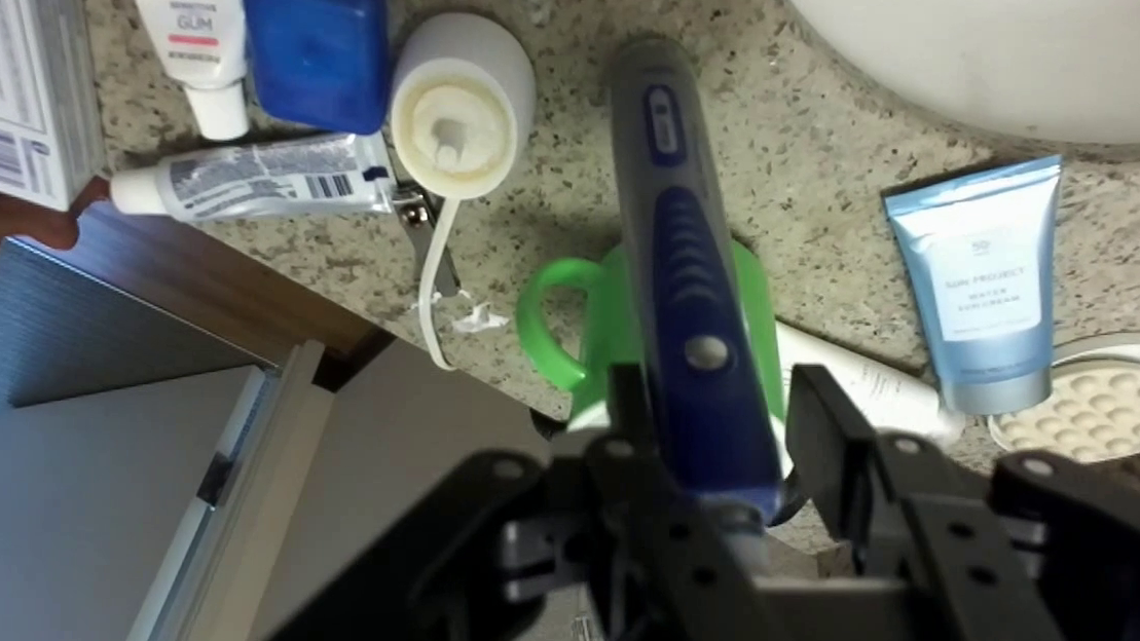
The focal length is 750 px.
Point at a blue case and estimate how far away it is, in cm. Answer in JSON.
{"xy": [318, 48], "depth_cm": 22.9}
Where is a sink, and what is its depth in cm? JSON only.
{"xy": [1032, 48], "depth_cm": 24.1}
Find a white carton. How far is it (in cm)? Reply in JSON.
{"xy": [4, 69], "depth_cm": 22.9}
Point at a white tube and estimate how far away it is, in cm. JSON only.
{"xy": [868, 384], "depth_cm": 33.2}
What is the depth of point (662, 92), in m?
0.212
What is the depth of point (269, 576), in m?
1.602
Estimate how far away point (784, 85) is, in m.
0.244
